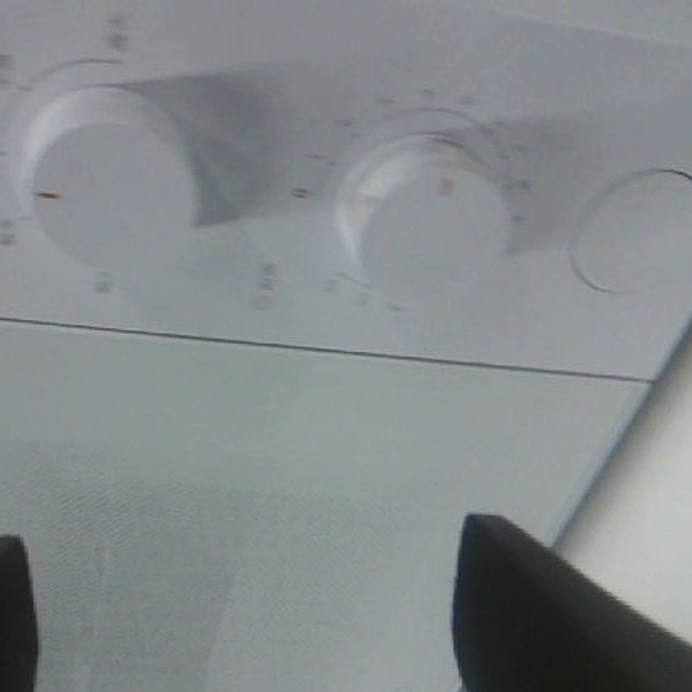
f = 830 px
Query: Q: how far are the fingertips from the round button at (636, 242) (mm)? Return JSON.
Result: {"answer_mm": 157}
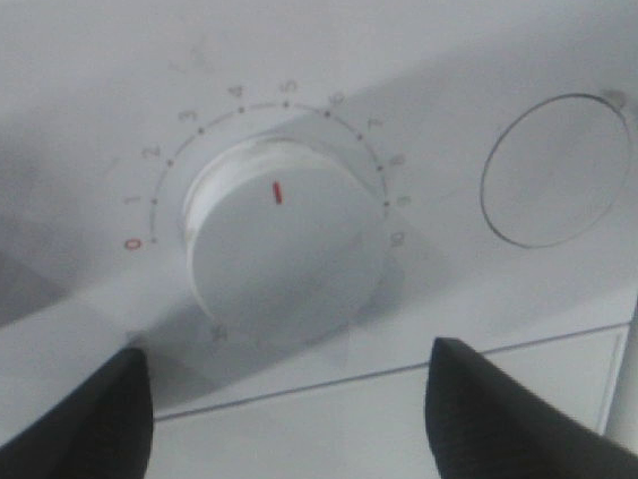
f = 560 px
Query: Q: how far are the fingertips from the round button at (284, 228) (mm)? Return JSON.
Result: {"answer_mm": 41}
